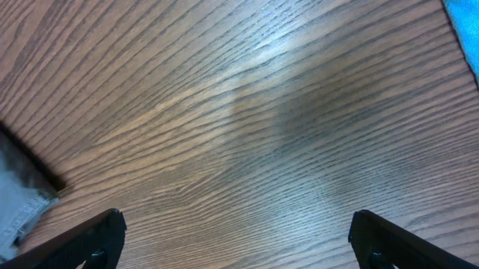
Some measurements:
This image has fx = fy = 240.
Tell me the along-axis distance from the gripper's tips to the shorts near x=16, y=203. ~12.8 cm
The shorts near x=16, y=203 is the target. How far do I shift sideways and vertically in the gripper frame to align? left by 23.6 cm, then down by 10.3 cm
